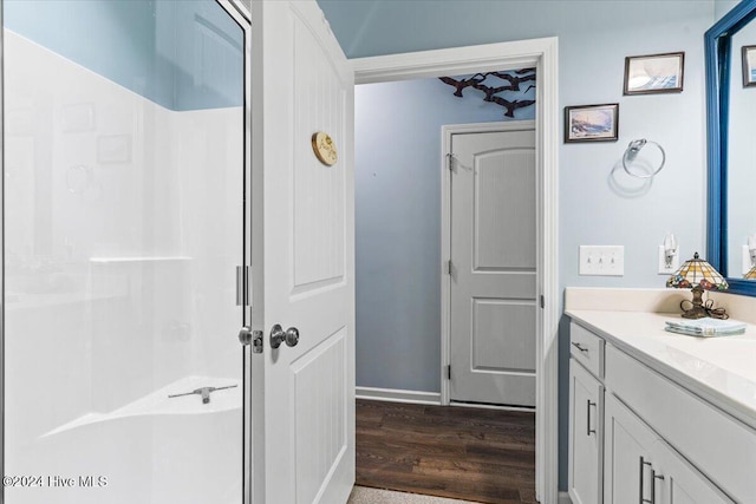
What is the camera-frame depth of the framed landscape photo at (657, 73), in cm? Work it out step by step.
Edges: (624, 75), (683, 72)
True size across the line of sight ≈ 24.4 cm
Size in the image = √((683 − 624)² + (75 − 72)²) = 59 px
Focal length ≈ 400 px
Distance from the camera = focal length × true size / size in the image = 400 × 24.4 / 59 = 165.4 cm
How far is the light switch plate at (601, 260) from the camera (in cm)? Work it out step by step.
Edges: (578, 260), (624, 260)
True size across the line of sight ≈ 19.2 cm
Size in the image = 624 − 578 = 46 px
Distance from the camera = focal length × true size / size in the image = 400 × 19.2 / 46 = 167.0 cm
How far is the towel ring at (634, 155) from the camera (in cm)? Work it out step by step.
Edges: (621, 158), (666, 158)
True size across the line of sight ≈ 18.5 cm
Size in the image = 666 − 621 = 45 px
Distance from the camera = focal length × true size / size in the image = 400 × 18.5 / 45 = 164.4 cm
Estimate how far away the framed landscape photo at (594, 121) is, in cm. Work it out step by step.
Edges: (563, 123), (618, 123)
True size across the line of sight ≈ 22.9 cm
Size in the image = 618 − 563 = 55 px
Distance from the camera = focal length × true size / size in the image = 400 × 22.9 / 55 = 166.5 cm
